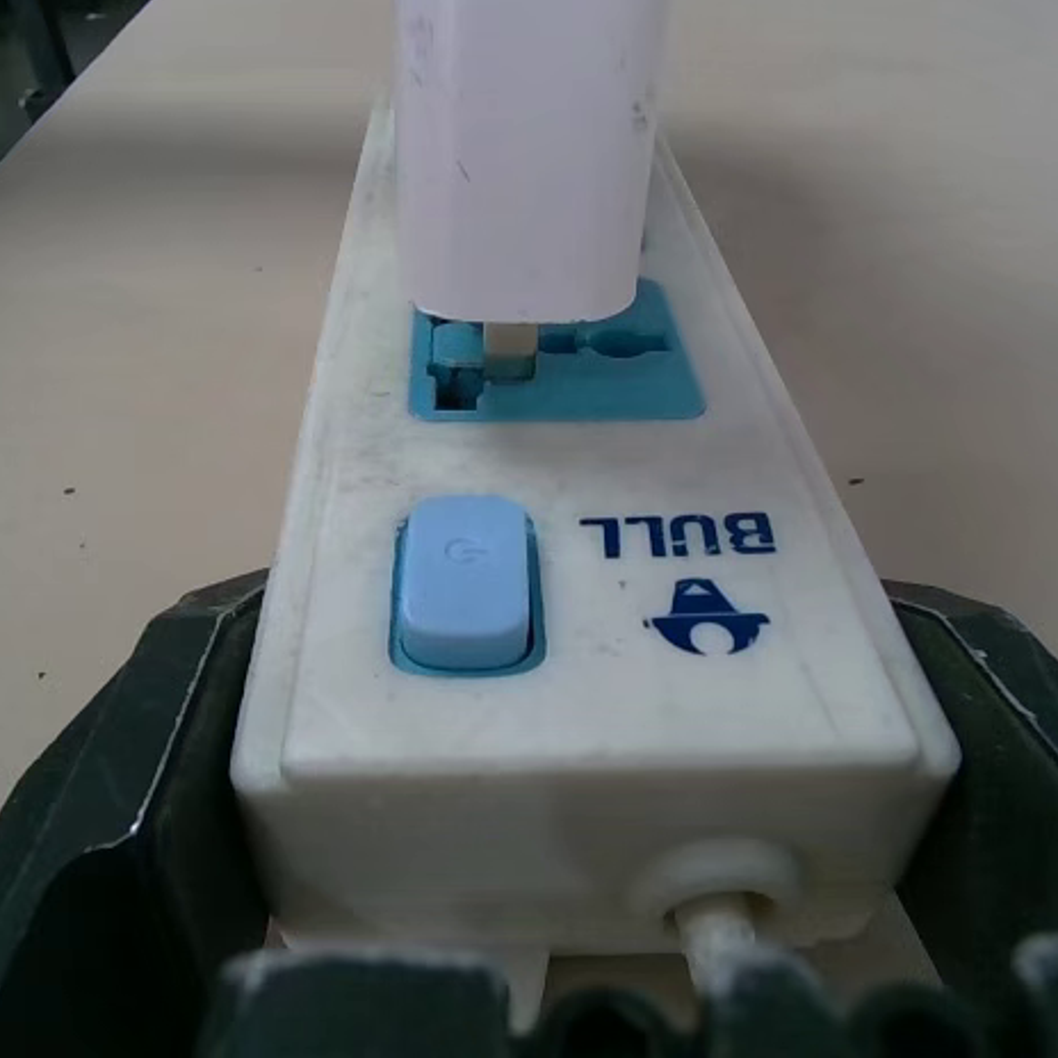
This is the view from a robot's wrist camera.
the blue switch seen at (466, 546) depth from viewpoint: 8 cm.
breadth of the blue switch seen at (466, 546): 1 cm.
